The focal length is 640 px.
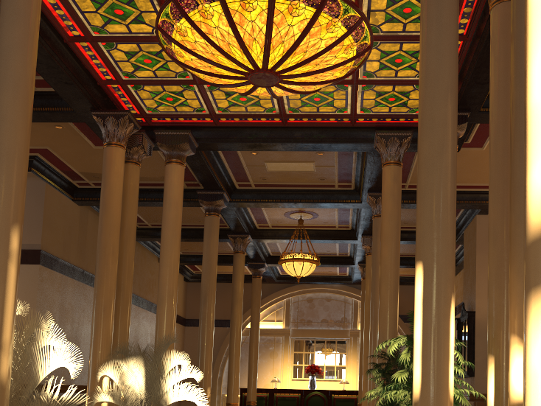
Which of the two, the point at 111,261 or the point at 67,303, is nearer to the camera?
the point at 111,261

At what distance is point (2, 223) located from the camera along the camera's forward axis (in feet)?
19.6

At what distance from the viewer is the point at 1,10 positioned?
6592mm

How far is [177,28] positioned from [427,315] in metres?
5.48

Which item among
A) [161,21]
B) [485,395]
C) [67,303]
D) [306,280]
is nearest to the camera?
[161,21]

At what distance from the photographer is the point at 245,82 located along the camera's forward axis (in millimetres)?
9601

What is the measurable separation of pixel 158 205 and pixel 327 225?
511 centimetres

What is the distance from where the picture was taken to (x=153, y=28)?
9513 mm

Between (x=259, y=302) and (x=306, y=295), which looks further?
(x=306, y=295)

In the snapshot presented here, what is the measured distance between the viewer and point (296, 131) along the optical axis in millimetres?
12377

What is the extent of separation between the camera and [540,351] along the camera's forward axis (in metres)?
1.99

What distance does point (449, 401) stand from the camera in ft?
16.8

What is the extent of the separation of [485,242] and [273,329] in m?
12.8

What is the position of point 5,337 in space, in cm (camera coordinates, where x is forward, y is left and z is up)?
(576, 235, -120)

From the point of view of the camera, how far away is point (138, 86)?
440 inches

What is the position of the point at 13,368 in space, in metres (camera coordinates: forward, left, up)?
(6.38, 2.54, -1.64)

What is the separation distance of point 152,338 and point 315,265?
8.24 meters

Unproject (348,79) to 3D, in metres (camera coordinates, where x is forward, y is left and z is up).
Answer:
(10.57, -1.21, 1.90)

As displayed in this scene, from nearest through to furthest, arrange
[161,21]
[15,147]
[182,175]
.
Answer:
1. [15,147]
2. [161,21]
3. [182,175]

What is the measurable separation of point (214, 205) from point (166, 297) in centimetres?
434

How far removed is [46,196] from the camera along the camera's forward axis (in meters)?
15.3

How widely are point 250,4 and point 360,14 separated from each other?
1.42 meters

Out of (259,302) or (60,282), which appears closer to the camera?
(60,282)
